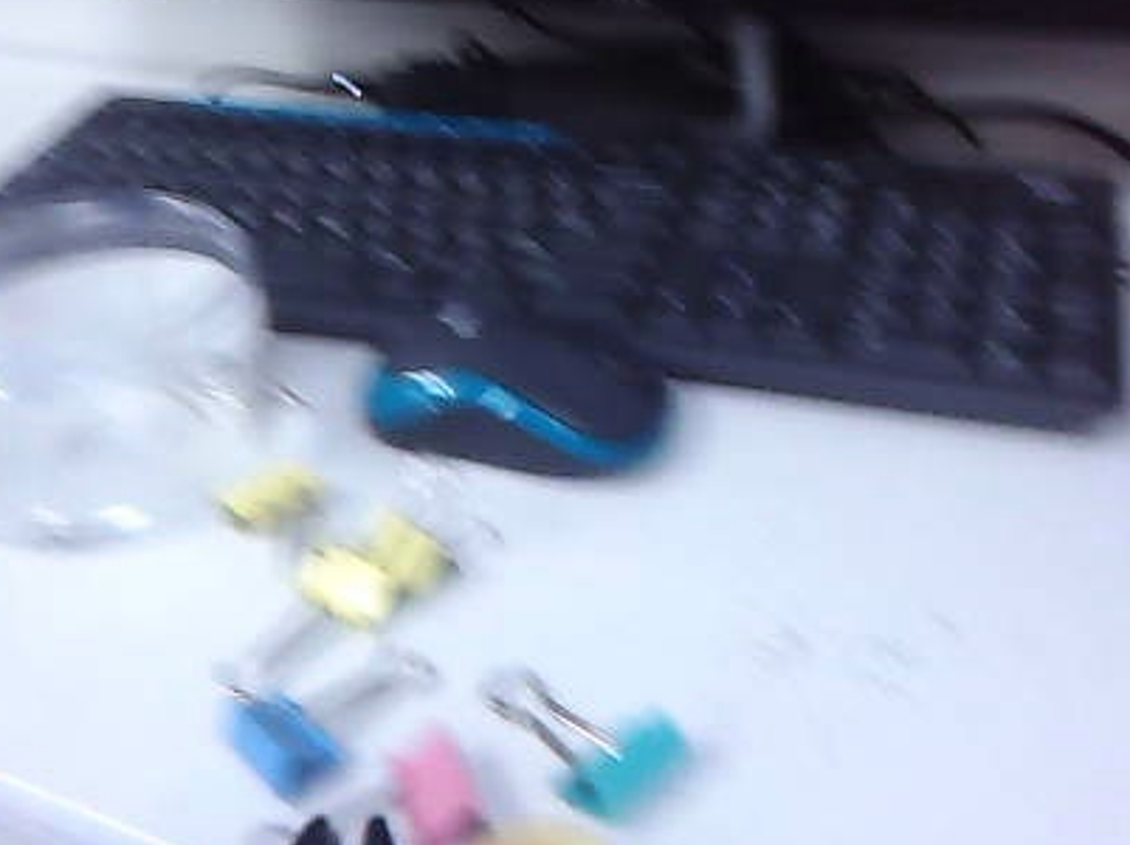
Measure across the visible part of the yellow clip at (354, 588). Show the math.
Real size ≈ 2.8 cm
Endpoints: (305, 558), (391, 612)
Size in the image = √((391 - 305)² + (612 - 558)²) = 102 px
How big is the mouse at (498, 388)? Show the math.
Real size ≈ 8.8 cm
Endpoints: (378, 367), (666, 419)
Size in the image = √((666 - 378)² + (419 - 367)²) = 293 px
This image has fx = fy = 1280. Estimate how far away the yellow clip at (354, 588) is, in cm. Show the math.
Distance = focal length · real size / size in the image = 1280 · 2.8 / 102 = 35.1 cm
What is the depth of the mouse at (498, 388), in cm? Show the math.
Distance = focal length · real size / size in the image = 1280 · 8.8 / 293 = 38.4 cm
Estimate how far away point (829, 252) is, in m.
0.442
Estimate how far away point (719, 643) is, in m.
0.318
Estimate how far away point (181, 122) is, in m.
0.569
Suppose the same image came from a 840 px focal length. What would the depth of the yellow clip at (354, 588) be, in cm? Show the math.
Distance = focal length · real size / size in the image = 840 · 2.8 / 102 = 23.1 cm
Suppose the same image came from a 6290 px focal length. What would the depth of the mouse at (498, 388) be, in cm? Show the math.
Distance = focal length · real size / size in the image = 6290 · 8.8 / 293 = 188.9 cm
